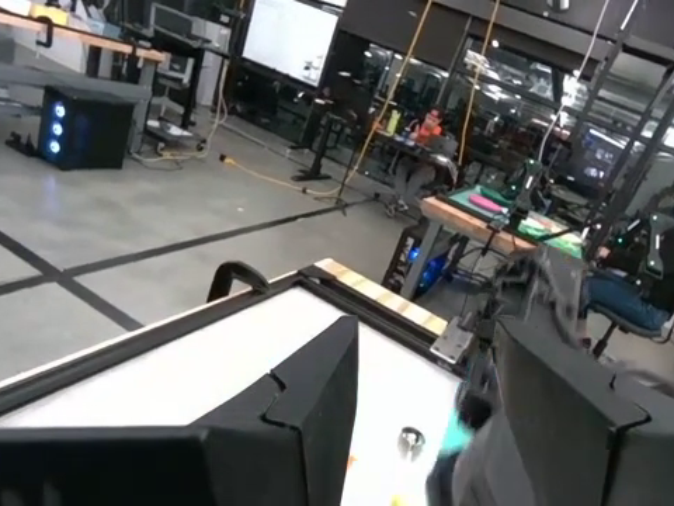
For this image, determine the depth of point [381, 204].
approx. 4.97 m
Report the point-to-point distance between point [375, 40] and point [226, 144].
approx. 1.98 m
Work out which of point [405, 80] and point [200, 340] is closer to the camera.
point [200, 340]
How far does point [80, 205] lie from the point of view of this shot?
approx. 2.78 m
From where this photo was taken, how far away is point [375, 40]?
approx. 4.94 m
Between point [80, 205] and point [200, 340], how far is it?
approx. 2.53 m
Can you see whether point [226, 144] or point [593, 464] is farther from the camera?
point [226, 144]
